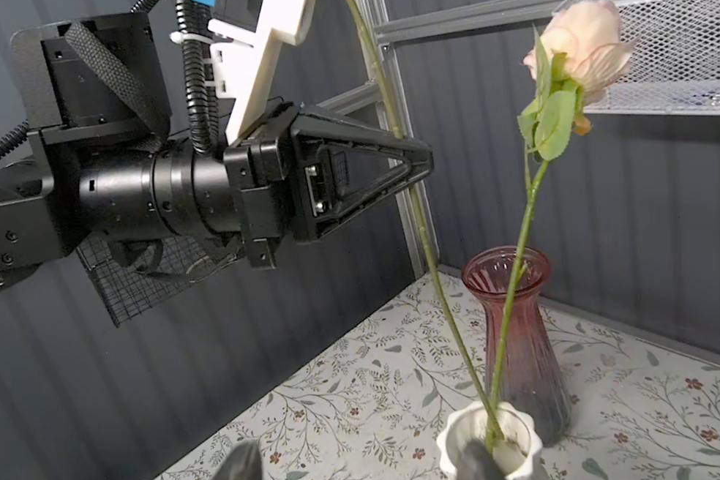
If I flick the cream-pink rose @ (x=582, y=31) sideways toward whichever left-or-right border of the image is closest, does it go right or left? Right
Sorting detections by x ascending, would the cream-pink rose @ (x=582, y=31) come after or before an object sitting exactly at the image centre? After
